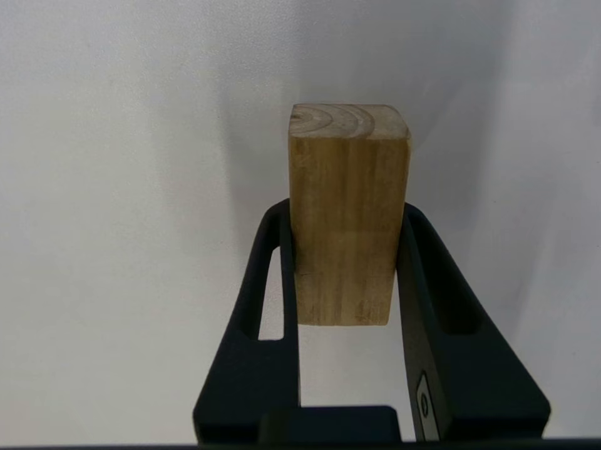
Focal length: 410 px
Operator: Not the length, the width: how wide is the arched block?
Robot: roughly 28 millimetres
Operator: Give me a length estimate for the arched block.
Robot: roughly 64 millimetres
